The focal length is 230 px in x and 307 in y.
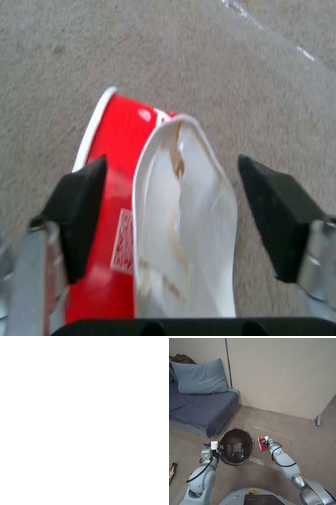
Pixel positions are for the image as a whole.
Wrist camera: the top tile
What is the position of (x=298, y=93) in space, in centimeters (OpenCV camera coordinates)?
(11.1, -4.8, 20.1)

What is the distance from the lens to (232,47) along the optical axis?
204 mm

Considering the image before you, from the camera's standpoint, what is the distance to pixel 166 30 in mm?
198

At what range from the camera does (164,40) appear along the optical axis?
0.20 m

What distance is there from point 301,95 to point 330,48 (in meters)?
0.06

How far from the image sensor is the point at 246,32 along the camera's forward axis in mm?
211

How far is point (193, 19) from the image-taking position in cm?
20.6

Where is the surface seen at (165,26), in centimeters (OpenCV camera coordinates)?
(-0.3, -9.3, 19.9)

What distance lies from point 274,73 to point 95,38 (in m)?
0.15

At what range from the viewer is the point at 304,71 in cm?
20.8

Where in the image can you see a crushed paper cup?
(162,224)

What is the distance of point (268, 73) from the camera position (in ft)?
0.66

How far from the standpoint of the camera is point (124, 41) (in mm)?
188

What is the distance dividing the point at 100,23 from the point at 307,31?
19.5cm
